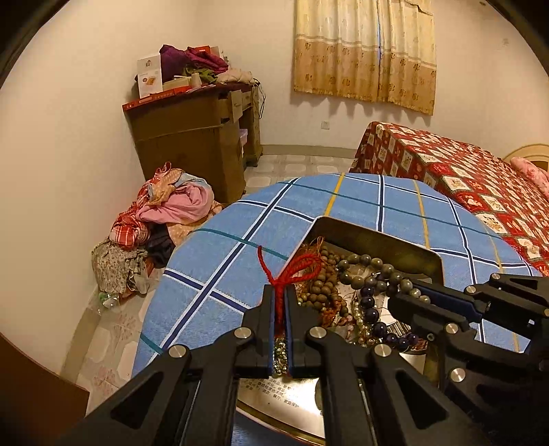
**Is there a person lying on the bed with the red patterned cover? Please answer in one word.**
No

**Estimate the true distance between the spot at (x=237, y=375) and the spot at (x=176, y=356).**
Roughly 24 millimetres

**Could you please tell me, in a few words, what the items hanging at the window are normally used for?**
Covering the window and blocking light

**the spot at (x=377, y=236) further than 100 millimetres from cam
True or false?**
True

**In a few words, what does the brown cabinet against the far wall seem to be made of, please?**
Wood or a wood-like material

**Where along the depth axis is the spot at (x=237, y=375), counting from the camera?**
Roughly 65 millimetres

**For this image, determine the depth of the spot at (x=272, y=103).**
Roughly 1790 millimetres

